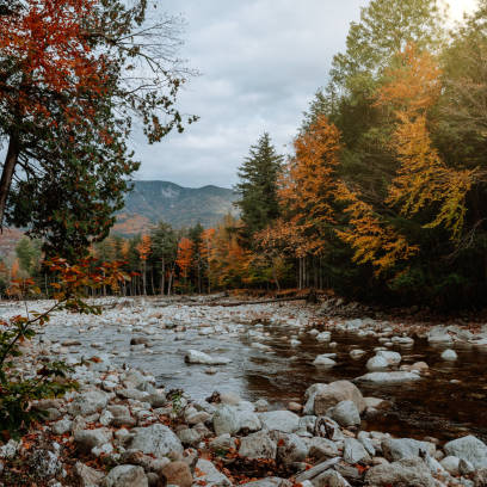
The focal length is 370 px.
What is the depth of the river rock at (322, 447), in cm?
407.4
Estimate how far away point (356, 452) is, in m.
4.00
